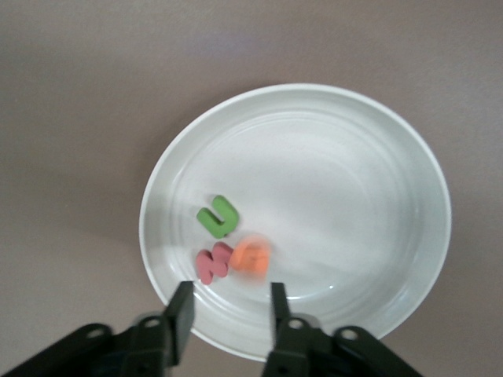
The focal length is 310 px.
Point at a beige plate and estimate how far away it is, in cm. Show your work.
Location: (353, 197)
Edges: (140, 249), (447, 188)
Apparent size = √((447 - 140)² + (249 - 188)²) = 313 px
Actual size ≈ 19.4 cm
Depth = focal length · actual size / apparent size = 310 · 19.4 / 313 = 19.2 cm
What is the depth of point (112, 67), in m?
0.189
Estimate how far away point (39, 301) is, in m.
0.247
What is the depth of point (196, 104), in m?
0.195
